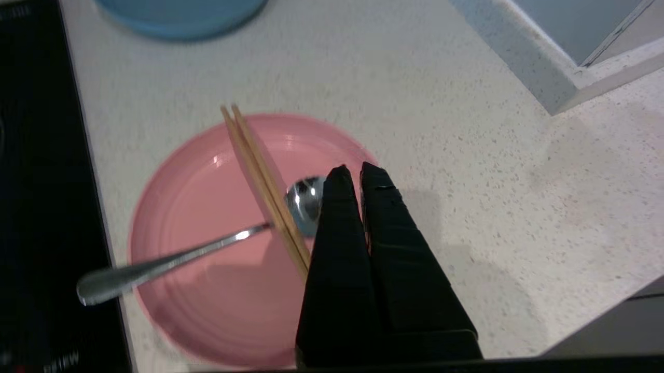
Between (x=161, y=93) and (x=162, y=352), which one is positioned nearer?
(x=162, y=352)

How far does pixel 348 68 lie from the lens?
373 millimetres

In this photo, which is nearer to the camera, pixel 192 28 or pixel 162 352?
pixel 162 352

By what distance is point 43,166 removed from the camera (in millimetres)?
286

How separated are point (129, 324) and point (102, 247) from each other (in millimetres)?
63

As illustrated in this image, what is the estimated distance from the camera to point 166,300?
24.2 centimetres

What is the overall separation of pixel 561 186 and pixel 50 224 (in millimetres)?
451

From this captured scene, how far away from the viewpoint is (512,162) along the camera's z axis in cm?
33.6

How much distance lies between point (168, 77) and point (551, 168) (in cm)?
39.9

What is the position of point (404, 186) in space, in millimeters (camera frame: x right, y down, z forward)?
(71, -4, 314)

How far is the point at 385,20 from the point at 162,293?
37.9 centimetres

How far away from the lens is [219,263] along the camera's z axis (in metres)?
0.262

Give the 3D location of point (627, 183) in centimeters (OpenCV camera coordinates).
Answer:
(30.3, -0.8, 33.8)

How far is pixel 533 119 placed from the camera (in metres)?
0.360

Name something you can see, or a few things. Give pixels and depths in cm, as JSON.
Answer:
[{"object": "pink plate", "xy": [218, 290], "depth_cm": 25.3}, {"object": "chopsticks", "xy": [264, 182], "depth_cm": 28.1}, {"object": "bench", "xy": [467, 156], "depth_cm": 33.5}]

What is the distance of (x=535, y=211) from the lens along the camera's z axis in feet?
1.034

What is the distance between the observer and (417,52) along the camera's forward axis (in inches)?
15.43
